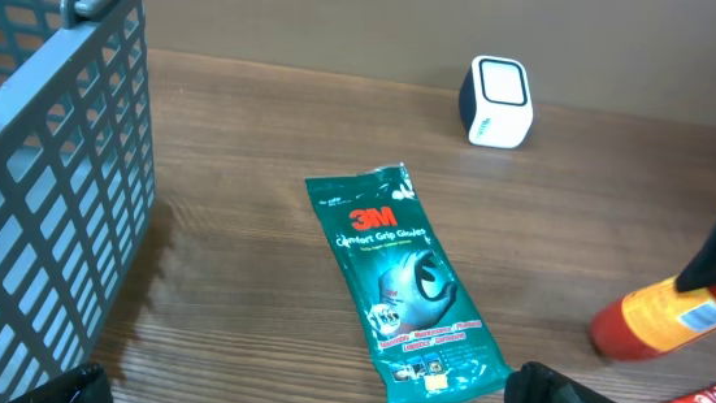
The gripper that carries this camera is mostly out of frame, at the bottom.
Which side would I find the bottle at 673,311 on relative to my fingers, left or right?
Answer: Right
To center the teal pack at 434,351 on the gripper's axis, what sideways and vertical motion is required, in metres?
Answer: 0.112 m right / 0.201 m down
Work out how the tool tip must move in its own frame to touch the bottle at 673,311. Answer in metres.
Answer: 0.308 m right / 0.145 m down / 0.223 m forward
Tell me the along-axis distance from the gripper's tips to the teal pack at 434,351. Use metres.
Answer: 0.237 m
